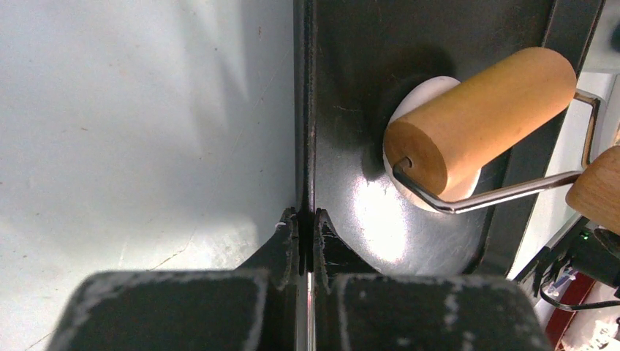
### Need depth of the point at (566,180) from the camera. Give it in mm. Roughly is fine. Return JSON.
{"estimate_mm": 122}

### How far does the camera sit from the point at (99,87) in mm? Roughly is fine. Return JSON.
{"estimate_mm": 91}

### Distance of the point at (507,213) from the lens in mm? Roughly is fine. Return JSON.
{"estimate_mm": 275}

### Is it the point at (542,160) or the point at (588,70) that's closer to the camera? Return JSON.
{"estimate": "point at (542,160)"}

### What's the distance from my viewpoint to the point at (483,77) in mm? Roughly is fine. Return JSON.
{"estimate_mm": 146}

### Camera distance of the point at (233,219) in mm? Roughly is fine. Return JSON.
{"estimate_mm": 133}

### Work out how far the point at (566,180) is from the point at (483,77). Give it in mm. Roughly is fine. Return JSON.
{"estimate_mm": 57}

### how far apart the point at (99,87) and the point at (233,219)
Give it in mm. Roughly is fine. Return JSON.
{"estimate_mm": 67}

